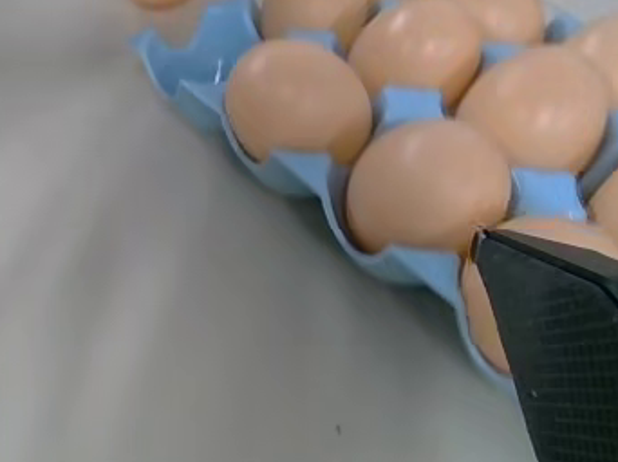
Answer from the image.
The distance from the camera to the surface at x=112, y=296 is 20.4 cm.
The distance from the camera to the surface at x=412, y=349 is 20.6 cm.
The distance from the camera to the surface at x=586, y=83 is 22.2 cm.
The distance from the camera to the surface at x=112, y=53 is 29.6 cm.
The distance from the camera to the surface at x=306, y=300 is 21.3 cm.
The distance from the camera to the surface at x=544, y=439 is 9.1 cm.
